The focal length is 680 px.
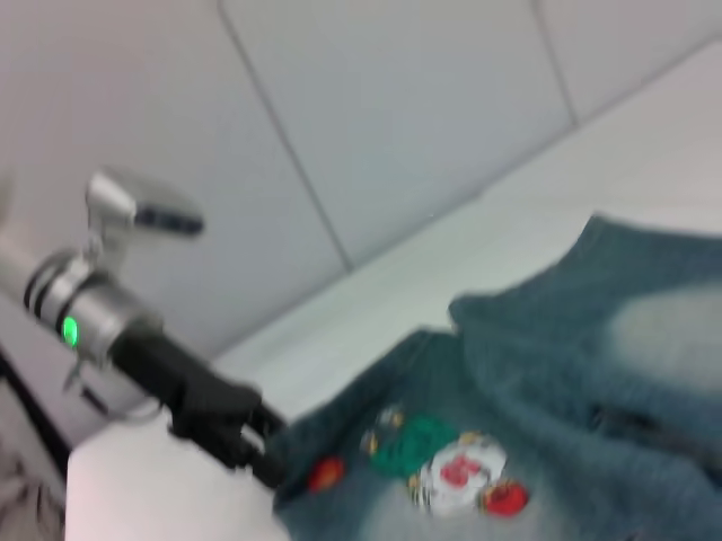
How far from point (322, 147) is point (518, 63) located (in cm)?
29.8

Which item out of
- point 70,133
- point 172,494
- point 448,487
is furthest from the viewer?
point 70,133

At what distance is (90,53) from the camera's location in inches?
29.34

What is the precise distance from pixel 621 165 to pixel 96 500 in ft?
2.058

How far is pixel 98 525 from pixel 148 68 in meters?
0.481

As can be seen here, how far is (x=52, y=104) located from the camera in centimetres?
74.1

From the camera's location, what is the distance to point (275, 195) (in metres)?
0.849

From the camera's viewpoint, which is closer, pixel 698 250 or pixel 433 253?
pixel 698 250

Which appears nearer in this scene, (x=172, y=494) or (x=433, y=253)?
(x=172, y=494)

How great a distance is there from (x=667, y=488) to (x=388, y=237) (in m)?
0.649

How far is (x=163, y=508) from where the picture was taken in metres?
0.554

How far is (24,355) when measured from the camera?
0.780 meters

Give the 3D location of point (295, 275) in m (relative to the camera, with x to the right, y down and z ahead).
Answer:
(-0.093, 0.003, 0.878)

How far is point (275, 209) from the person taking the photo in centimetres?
85.2

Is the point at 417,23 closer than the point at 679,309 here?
No

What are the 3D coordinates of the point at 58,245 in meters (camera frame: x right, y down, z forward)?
(-0.345, -0.031, 0.768)

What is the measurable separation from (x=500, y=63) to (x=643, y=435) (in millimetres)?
691

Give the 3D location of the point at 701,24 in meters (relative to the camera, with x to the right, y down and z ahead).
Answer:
(0.492, -0.368, 1.016)

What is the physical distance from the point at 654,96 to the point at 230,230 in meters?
0.581

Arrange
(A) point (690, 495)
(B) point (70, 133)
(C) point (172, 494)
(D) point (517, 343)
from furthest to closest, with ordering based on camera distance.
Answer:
(B) point (70, 133), (C) point (172, 494), (D) point (517, 343), (A) point (690, 495)

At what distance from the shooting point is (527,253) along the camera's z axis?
660 millimetres

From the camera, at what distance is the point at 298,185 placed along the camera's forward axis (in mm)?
856

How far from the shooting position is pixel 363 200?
891 mm
